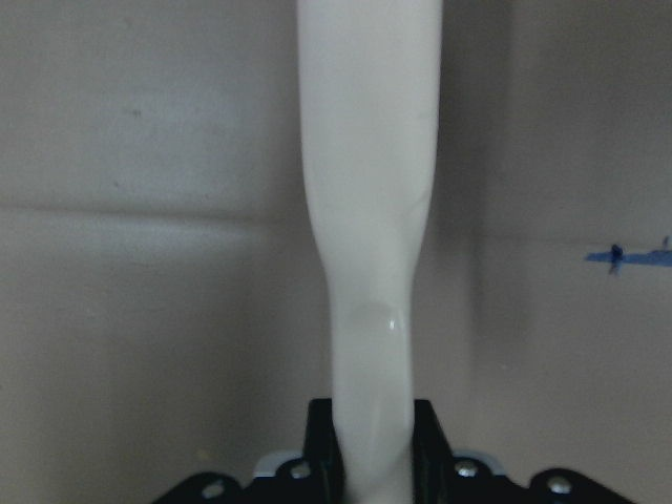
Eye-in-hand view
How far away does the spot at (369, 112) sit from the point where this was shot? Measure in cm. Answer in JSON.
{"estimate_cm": 13.6}
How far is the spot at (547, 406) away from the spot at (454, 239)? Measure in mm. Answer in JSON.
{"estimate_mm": 116}
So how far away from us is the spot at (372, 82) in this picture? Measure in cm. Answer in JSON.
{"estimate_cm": 13.5}
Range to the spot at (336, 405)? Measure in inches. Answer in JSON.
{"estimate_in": 5.3}
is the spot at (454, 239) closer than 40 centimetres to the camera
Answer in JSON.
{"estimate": true}
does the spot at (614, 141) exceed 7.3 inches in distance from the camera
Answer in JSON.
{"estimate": true}
